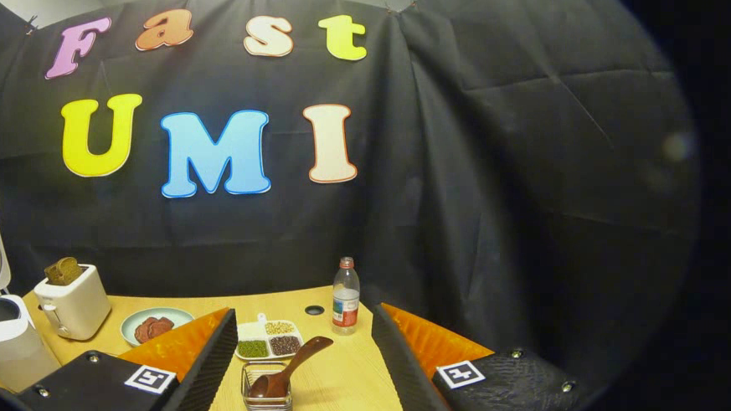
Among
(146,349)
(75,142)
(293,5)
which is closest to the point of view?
(146,349)

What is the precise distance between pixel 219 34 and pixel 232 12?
6.49 inches

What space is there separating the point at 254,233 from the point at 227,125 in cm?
40.7

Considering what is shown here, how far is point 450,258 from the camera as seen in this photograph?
792mm

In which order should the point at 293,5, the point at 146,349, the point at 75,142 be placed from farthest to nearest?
the point at 293,5, the point at 75,142, the point at 146,349

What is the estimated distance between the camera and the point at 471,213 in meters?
0.784

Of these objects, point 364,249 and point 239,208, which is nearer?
point 239,208

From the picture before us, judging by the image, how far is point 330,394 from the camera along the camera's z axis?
1.218ft

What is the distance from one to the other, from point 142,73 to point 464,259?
127.2cm

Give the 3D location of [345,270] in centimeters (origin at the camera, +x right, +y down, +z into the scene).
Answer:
(-3.9, 16.0, 56.4)

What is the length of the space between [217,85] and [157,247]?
646 millimetres

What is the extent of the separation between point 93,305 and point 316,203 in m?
0.776

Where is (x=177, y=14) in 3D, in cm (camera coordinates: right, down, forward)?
(-66.6, -86.5, 58.3)

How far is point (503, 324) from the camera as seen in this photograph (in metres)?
0.651

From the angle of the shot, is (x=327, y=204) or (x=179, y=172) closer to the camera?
(x=179, y=172)

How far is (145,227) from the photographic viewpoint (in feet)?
2.036

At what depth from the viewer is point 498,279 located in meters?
0.692

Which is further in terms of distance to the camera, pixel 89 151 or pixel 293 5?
pixel 293 5

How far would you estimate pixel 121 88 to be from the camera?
53.4cm

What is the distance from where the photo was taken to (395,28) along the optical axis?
100.5 centimetres

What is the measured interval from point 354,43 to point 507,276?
1.124 metres

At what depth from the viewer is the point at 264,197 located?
0.805 metres

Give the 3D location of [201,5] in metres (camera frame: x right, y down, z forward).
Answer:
(-0.592, -0.941, 0.634)
